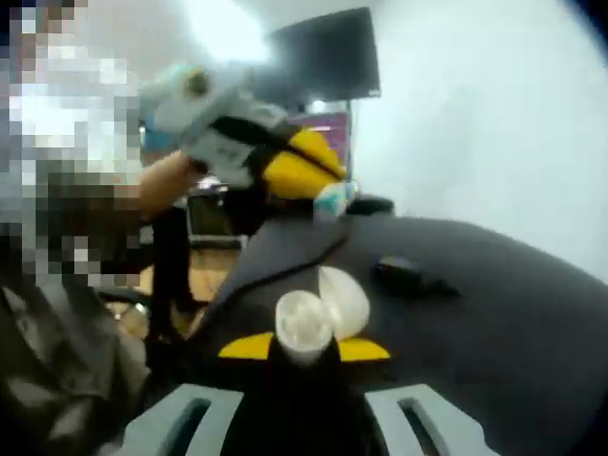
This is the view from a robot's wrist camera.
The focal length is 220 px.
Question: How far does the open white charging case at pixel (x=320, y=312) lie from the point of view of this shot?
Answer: Relative to the camera, the open white charging case at pixel (x=320, y=312) sits at a depth of 11.1 cm.

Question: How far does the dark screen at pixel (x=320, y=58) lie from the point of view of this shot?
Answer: Relative to the camera, the dark screen at pixel (x=320, y=58) sits at a depth of 58.8 cm.

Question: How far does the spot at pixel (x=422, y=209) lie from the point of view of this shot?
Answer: Relative to the camera, the spot at pixel (x=422, y=209) sits at a depth of 101.5 cm.

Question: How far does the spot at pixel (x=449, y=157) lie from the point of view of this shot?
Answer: Relative to the camera, the spot at pixel (x=449, y=157) sits at a depth of 75.5 cm.

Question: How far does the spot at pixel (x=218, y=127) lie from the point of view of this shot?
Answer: Relative to the camera, the spot at pixel (x=218, y=127) sits at a depth of 17.2 cm.

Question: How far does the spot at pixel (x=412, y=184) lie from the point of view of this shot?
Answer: Relative to the camera, the spot at pixel (x=412, y=184) sits at a depth of 108.3 cm.

